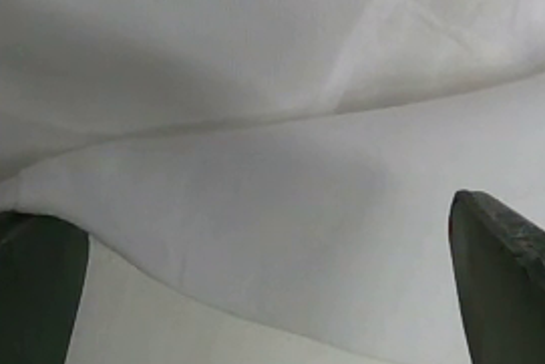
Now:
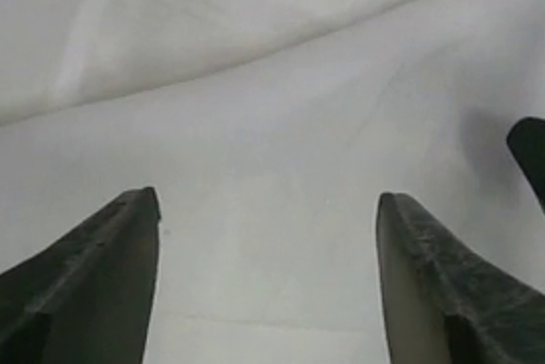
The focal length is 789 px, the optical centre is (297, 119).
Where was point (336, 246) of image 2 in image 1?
hidden
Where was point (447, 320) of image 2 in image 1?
on the gripper
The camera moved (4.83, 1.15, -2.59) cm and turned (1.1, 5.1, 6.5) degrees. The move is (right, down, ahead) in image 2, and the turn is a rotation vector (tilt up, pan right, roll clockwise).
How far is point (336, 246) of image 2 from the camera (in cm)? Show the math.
In image 1: hidden, so can't triangulate
Depth by eye: about 29.7 cm
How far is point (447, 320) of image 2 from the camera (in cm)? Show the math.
In image 1: it moves with the camera, so can't triangulate
Depth by eye: about 8.5 cm
